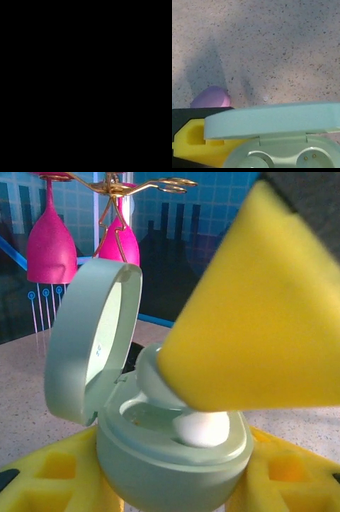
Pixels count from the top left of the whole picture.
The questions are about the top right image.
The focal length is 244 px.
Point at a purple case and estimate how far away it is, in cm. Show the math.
Location: (212, 95)
Edges: (196, 96), (230, 96)
Size in pixels = 230 − 196 = 34 px
Physical size ≈ 4.9 cm
Depth = focal length × physical size / size in pixels = 244 × 4.9 / 34 = 35.2 cm
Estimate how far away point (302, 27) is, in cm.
35.6
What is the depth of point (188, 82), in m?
0.396
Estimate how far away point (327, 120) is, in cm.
7.4
